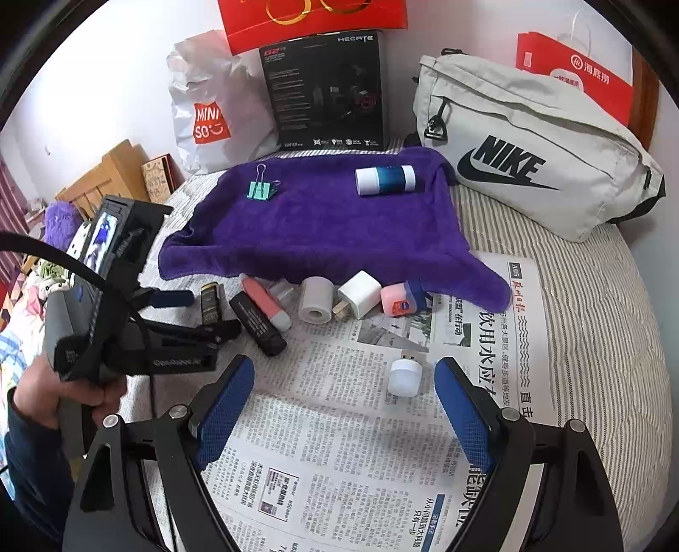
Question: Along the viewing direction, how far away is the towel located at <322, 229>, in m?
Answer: 0.300 meters

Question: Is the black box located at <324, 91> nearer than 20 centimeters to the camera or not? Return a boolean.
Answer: false

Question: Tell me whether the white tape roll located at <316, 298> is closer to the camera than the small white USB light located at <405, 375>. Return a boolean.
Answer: false

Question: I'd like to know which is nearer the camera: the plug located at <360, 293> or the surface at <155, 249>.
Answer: the plug located at <360, 293>

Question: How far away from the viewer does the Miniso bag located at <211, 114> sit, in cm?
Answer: 34.2 centimeters

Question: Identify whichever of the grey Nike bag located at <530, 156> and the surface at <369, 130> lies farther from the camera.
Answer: the surface at <369, 130>

